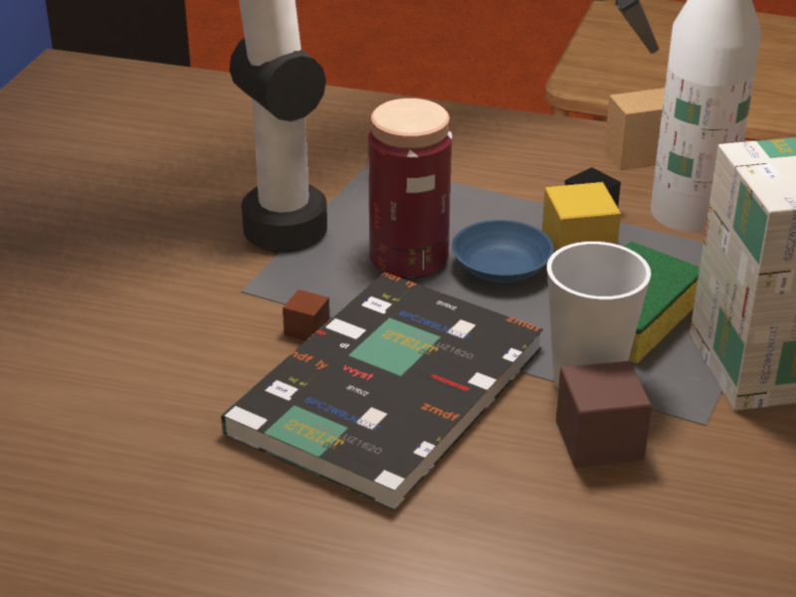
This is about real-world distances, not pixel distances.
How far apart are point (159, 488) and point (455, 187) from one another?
0.482 meters

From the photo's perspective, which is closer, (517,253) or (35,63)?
(517,253)

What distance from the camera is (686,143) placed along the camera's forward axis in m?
1.255

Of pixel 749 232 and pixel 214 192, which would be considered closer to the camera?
pixel 749 232

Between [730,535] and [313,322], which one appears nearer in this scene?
[730,535]

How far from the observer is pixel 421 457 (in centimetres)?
101.6

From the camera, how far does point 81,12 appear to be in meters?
2.380

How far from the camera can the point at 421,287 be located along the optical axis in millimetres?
1193

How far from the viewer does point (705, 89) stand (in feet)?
3.999

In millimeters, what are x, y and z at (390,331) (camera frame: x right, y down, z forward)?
(-6, 27, 1140)

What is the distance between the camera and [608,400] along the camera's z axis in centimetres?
101.7

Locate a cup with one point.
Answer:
[592,317]

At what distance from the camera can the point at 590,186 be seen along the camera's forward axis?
1262mm

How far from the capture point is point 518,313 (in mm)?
1195

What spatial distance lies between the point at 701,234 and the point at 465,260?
230mm

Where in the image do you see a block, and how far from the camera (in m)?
(304,314), 1.148 m

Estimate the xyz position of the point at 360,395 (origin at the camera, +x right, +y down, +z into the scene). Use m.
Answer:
(-0.028, 0.074, 1.073)

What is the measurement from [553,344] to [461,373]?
0.246 feet

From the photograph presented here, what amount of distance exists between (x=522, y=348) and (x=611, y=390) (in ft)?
0.376
